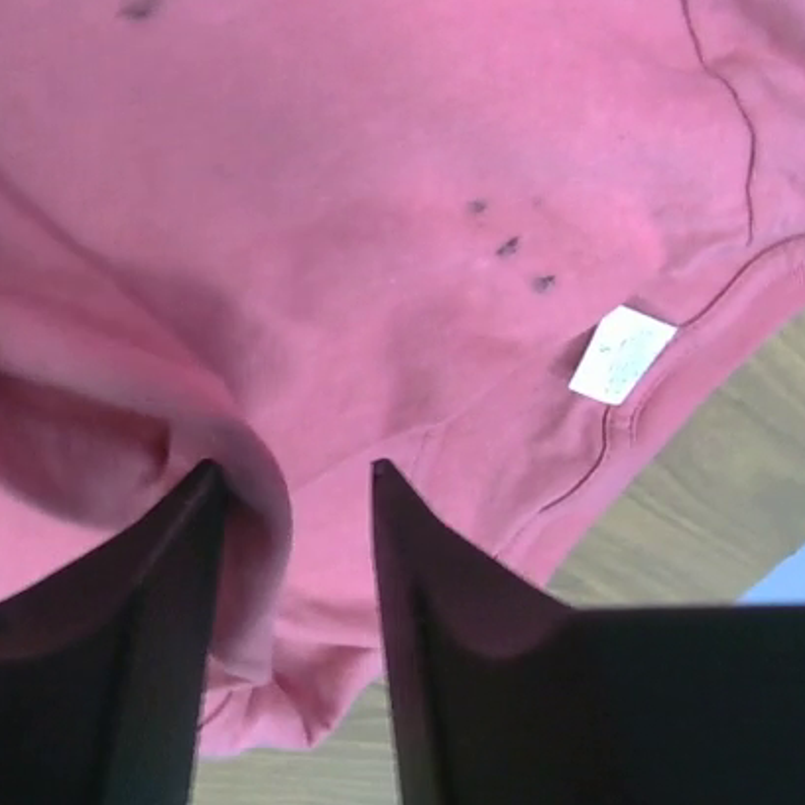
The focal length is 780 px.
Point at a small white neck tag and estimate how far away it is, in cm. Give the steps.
Pixel: (626, 341)
Edges: (601, 400), (643, 315)
Apparent size = √((643 - 601)² + (400 - 315)²) = 95 px
Real size ≈ 2.6 cm
Depth = focal length · real size / apparent size = 780 · 2.6 / 95 = 21.3 cm
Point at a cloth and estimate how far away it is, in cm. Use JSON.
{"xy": [85, 193], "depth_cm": 13.9}
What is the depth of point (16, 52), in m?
0.12
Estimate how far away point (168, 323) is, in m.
0.16
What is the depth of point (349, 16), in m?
0.14
